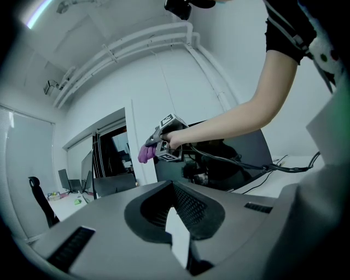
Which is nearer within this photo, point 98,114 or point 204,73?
point 204,73

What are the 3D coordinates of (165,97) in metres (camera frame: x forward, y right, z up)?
(0.903, -0.097, 0.481)

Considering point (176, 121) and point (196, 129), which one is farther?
point (176, 121)

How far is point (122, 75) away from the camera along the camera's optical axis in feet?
3.508

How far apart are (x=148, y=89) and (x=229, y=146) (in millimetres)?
1082

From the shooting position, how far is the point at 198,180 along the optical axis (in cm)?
35.0

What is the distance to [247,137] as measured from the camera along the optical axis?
1.154 ft

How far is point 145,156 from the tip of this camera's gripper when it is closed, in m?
0.253

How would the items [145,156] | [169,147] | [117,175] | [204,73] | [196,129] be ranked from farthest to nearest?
1. [204,73]
2. [117,175]
3. [145,156]
4. [169,147]
5. [196,129]

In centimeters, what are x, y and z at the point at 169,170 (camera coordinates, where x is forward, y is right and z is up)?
(38.0, -2.2, -15.2)

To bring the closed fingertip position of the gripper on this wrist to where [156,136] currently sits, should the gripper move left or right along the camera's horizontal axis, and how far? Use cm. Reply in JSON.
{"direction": "left", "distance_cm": 6.6}

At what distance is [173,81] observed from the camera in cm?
92.9

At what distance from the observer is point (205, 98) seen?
0.852 metres

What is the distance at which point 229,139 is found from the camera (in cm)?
36.8

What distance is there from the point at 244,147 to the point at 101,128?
5.880 feet

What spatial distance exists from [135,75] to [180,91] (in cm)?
80.3

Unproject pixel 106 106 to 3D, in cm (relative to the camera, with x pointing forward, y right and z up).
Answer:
(99.6, -102.0, 49.9)

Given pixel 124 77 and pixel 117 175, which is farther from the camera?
pixel 124 77

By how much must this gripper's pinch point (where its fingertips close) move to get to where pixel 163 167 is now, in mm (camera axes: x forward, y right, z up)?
(279, -59, -85)

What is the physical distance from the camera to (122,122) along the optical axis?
1109 millimetres

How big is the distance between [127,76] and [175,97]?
0.969 m

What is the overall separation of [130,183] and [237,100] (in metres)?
1.435

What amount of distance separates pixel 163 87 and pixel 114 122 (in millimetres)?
911

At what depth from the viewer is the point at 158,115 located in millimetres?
880

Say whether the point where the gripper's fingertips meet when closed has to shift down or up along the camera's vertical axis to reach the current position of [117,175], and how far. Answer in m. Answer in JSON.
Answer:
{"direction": "down", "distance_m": 0.330}

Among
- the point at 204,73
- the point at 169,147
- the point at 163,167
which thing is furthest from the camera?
the point at 204,73

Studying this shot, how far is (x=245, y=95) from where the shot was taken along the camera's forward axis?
79.5 centimetres
